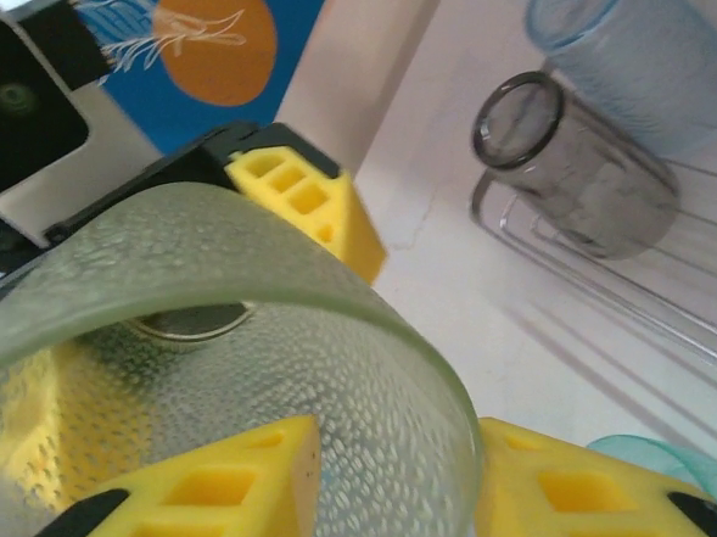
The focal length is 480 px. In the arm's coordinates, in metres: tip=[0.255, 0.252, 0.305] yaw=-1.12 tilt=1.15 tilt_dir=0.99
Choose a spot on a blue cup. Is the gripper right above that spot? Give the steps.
Blue cup: pixel (633, 49)
Spot straight below the gripper: (422, 441)
Gap right in the picture ≈ 0.019 m
Gap up in the picture ≈ 0.212 m
Picture right, in the arm's axes = (cos(yaw), sin(yaw)) = (cos(-1.12), sin(-1.12)) = (0.436, -0.900)
Picture up, in the arm's axes = (-sin(yaw), cos(yaw)) = (0.900, 0.436)
Move = gap right · picture right + gap up · picture up = 0.019 · (0.436, -0.900) + 0.212 · (0.900, 0.436) = (0.199, 0.075) m
Target = tip + move = (0.255, 0.252) + (0.199, 0.075) = (0.454, 0.327) m
Length of the move = √(0.199² + 0.075²) = 0.213 m
Lined up (within 0.02 m)? 0.213 ≥ 0.02, so no
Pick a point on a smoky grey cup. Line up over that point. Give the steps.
Smoky grey cup: pixel (572, 171)
Spot straight below the gripper: (422, 441)
Gap right in the picture ≈ -0.029 m, ignoring height (the point only appears right of the landing spot because of the viewpoint)
Gap up in the picture ≈ 0.158 m
Picture right, in the arm's axes = (cos(yaw), sin(yaw)) = (cos(-1.12), sin(-1.12)) = (0.436, -0.900)
Picture up, in the arm's axes = (-sin(yaw), cos(yaw)) = (0.900, 0.436)
Move = gap right · picture right + gap up · picture up = -0.029 · (0.436, -0.900) + 0.158 · (0.900, 0.436) = (0.130, 0.095) m
Target = tip + move = (0.255, 0.252) + (0.130, 0.095) = (0.385, 0.347) m
Length of the move = √(0.130² + 0.095²) = 0.161 m
Lined up before the move (within 0.02 m)? 0.161 ≥ 0.02, so no
